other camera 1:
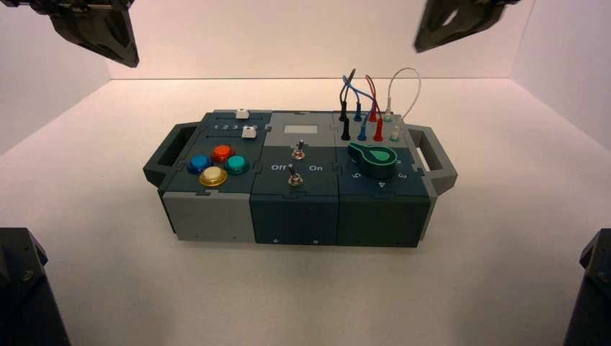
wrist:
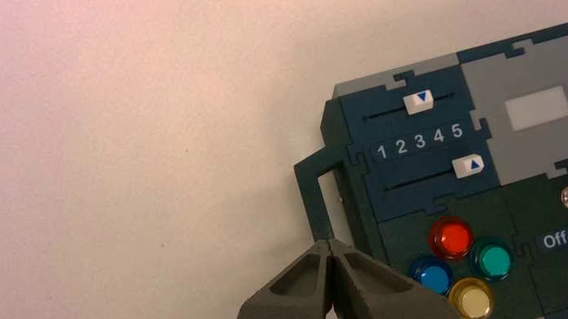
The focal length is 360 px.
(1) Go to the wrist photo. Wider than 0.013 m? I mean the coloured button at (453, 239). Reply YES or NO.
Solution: YES
